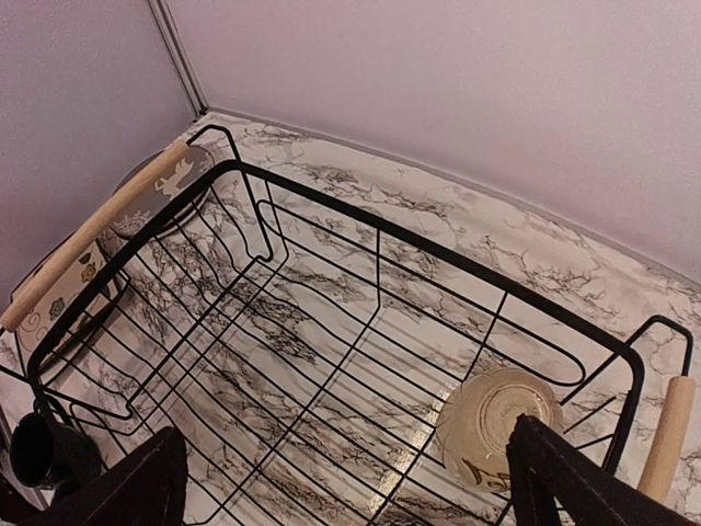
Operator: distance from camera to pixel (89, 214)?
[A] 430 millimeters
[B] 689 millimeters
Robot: [B] 689 millimeters
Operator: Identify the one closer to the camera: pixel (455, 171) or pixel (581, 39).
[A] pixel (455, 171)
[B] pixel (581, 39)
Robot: [B] pixel (581, 39)
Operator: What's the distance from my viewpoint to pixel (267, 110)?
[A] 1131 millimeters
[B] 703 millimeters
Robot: [B] 703 millimeters
